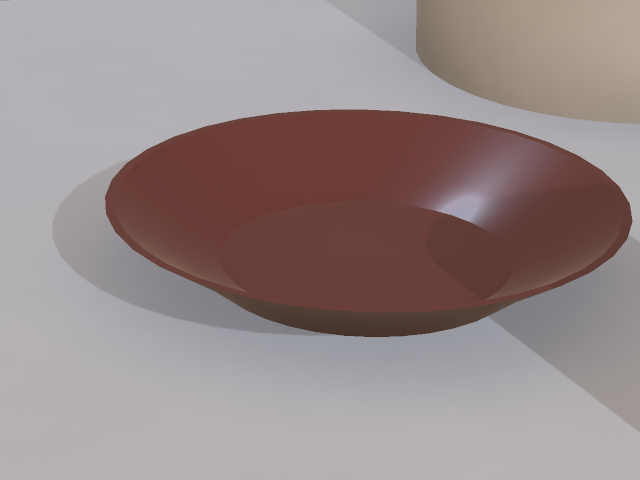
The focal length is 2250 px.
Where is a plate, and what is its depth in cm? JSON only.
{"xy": [368, 217], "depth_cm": 74.7}
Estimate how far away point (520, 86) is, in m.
0.855
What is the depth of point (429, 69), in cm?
89.8
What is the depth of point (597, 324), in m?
0.685
